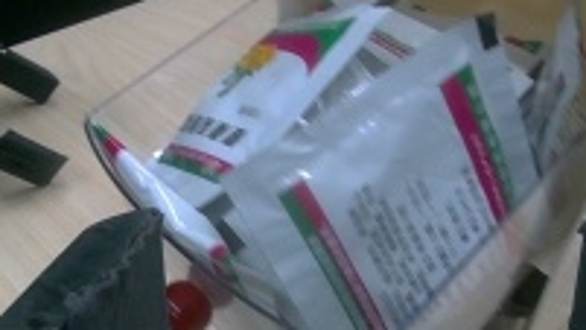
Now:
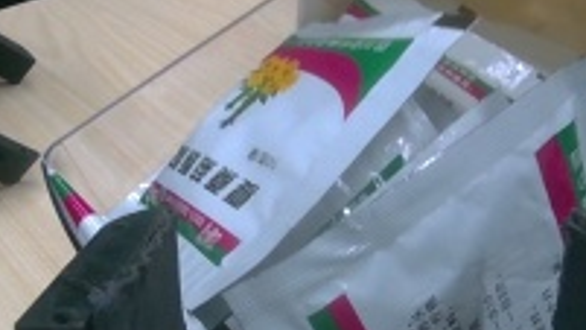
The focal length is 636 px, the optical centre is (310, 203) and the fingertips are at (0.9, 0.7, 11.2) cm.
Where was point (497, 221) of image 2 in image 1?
[414, 134]
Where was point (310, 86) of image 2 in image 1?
[283, 59]
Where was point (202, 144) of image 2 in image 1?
[205, 110]
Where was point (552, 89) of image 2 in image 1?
[449, 39]
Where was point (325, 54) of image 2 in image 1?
[294, 36]
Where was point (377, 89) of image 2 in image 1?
[331, 53]
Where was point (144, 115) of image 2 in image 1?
[158, 95]
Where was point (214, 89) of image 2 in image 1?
[211, 75]
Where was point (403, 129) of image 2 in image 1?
[353, 84]
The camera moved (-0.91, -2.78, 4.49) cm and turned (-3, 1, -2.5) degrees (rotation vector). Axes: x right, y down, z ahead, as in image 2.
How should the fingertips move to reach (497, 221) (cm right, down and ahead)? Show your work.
In image 1: (414, 134)
Lens distortion: small
Corrected for the turn = (414, 134) rotated by (3, -1, 2.5) degrees = (407, 105)
Parallax in y = 105 − 221 = -116 px
Pixels from centre = 105 − 203 = -98 px
Depth = (focal length × move down − pixels from centre × move ahead) ÷ parallax = (636 × (-2.78) − (-98) × 4.49) ÷ (-116) = (-1768.08 − (-440.02)) ÷ (-116) = -1328.06 ÷ (-116) = 11.4 cm
Right of the camera = (x − centre x) × depth ÷ focal length = (497 − 310) × 11.4 ÷ 636 = 3.4 cm
Down from the camera = (y − centre y) × depth ÷ focal length = (221 − 203) × 11.4 ÷ 636 = 0.3 cm
From the fingertips = (right, down, depth) − fingertips = (3.4, 0.3, 11.4) − (0.9, 0.7, 11.2) = (2.5, -0.4, 0.2) cm
Between the fingers? maybe
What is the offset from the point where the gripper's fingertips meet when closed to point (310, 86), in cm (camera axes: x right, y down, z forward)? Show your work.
In image 1: (283, 59)
Lens distortion: small
Corrected for the turn = (283, 59) rotated by (3, -1, 2.5) degrees = (279, 22)
Parallax in y = 22 − 86 = -64 px
Pixels from centre = 22 − 203 = -181 px
Depth = (focal length × move down − pixels from centre × move ahead) ÷ parallax = (636 × (-2.78) − (-181) × 4.49) ÷ (-64) = (-1768.08 − (-812.69)) ÷ (-64) = -955.39 ÷ (-64) = 14.9 cm
Right of the camera = (x − centre x) × depth ÷ focal length = (310 − 310) × 14.9 ÷ 636 = 0.0 cm
Down from the camera = (y − centre y) × depth ÷ focal length = (86 − 203) × 14.9 ÷ 636 = -2.7 cm
From the fingertips = (right, down, depth) − fingertips = (0.0, -2.7, 14.9) − (0.9, 0.7, 11.2) = (-0.9, -3.4, 3.7) cm
Between the fingers? no
